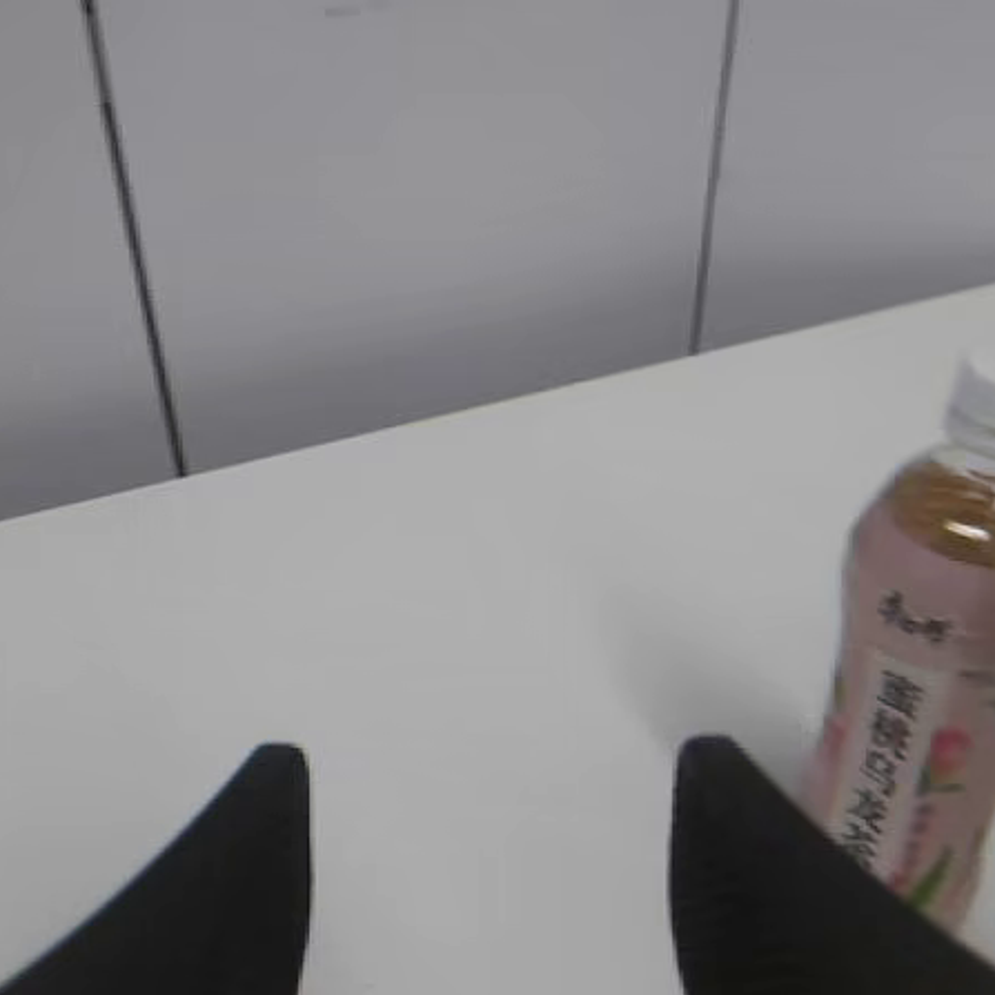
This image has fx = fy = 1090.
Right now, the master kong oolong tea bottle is 220 millimeters from the gripper tips.
